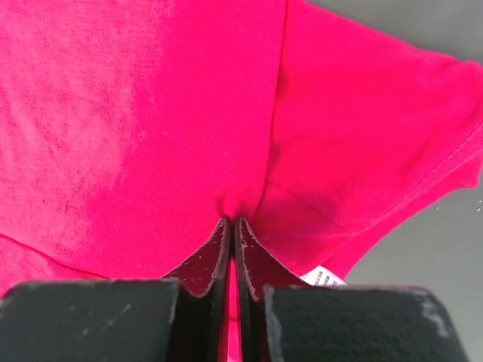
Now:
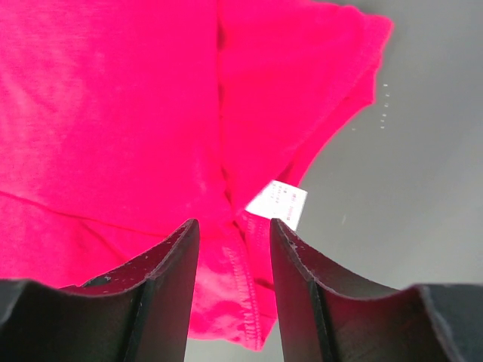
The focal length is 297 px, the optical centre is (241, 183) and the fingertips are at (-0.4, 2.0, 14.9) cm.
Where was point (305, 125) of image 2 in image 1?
[375, 211]
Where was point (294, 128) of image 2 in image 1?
[359, 212]
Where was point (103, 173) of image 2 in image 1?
[115, 227]
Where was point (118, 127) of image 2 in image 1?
[139, 179]
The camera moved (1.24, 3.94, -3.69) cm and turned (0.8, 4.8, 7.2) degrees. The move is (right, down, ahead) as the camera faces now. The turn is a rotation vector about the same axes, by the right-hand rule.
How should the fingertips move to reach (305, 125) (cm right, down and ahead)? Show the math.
In image 1: (375, 211)
Lens distortion: small
With the camera's turn undone = (375, 211) rotated by (-0.8, -4.8, -7.2) degrees = (349, 199)
Shift in y = 199 - 125 = 74 px
Pixels from centre = 199 - 183 = 16 px
Depth = (focal length * move down - pixels from centre * move ahead) / shift = (297 * 3.94 - 16 * (-3.69)) / 74 = (1170.18 - (-59.04)) / 74 = 1229.22 / 74 = 16.6 cm
Right of the camera = (x - centre x) * depth / focal length = (305 - 241) * 16.6 / 297 = 3.6 cm
Down from the camera = (y - centre y) * depth / focal length = (125 - 183) * 16.6 / 297 = -3.2 cm
Offset = (right, down, depth) - fingertips = (3.6, -3.2, 16.6) - (-0.4, 2.0, 14.9) = (4.0, -5.2, 1.7) cm
Would the fingertips close on that exact spot? no
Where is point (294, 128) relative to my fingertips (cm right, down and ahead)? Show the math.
In image 1: (359, 212)
Lens distortion: small
With the camera's turn undone = (359, 212) rotated by (-0.8, -4.8, -7.2) degrees = (334, 202)
Shift in y = 202 - 128 = 74 px
Pixels from centre = 202 - 183 = 19 px
Depth = (focal length * move down - pixels from centre * move ahead) / shift = (297 * 3.94 - 19 * (-3.69)) / 74 = (1170.18 - (-70.11)) / 74 = 1240.29 / 74 = 16.8 cm
Right of the camera = (x - centre x) * depth / focal length = (294 - 241) * 16.8 / 297 = 3.0 cm
Down from the camera = (y - centre y) * depth / focal length = (128 - 183) * 16.8 / 297 = -3.1 cm
Offset = (right, down, depth) - fingertips = (3.0, -3.1, 16.8) - (-0.4, 2.0, 14.9) = (3.4, -5.1, 1.9) cm
Would the fingertips close on that exact spot? no
